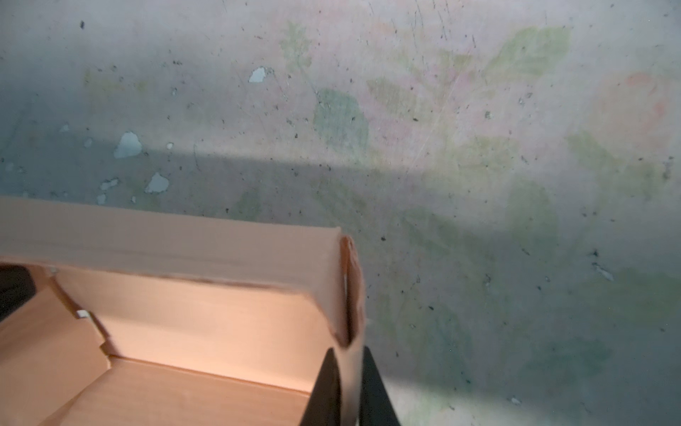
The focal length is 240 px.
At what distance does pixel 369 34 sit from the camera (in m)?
0.155

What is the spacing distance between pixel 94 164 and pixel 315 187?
158mm

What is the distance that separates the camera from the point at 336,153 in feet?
0.489

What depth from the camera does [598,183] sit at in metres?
0.133

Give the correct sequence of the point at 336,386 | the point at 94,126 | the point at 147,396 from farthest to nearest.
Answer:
the point at 94,126 → the point at 147,396 → the point at 336,386

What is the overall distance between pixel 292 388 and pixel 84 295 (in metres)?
0.115

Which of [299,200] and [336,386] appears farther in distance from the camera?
[299,200]

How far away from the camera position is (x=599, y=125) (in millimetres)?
136

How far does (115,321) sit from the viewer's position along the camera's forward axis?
0.128 meters

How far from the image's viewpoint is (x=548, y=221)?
0.133 metres

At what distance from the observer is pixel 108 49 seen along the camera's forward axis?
17.5 centimetres

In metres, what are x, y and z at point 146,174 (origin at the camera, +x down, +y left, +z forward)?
(-0.031, 0.135, 0.161)

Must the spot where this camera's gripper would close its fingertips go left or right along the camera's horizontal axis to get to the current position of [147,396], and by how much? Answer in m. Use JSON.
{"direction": "left", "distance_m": 0.109}

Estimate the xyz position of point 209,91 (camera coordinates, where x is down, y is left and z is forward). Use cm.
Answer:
(-8.3, 9.3, 16.3)

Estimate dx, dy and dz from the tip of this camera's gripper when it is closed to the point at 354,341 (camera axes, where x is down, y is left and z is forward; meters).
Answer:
(-0.016, -0.004, -0.019)

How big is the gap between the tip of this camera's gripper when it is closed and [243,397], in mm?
77

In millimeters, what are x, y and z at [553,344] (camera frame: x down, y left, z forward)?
(60, -110, 127)

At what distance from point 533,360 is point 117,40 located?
0.331 meters

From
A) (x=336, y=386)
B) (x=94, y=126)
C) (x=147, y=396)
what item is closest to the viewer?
(x=336, y=386)

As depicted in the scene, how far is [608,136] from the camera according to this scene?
13.5cm

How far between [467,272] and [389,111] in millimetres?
100

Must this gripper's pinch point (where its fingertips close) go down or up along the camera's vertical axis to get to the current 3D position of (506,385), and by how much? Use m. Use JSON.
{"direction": "down", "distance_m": 0.030}

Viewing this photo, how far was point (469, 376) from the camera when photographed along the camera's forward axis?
13.0 centimetres

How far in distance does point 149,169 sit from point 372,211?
15.2cm

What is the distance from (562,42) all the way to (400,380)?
0.207 metres

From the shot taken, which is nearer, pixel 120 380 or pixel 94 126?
pixel 120 380
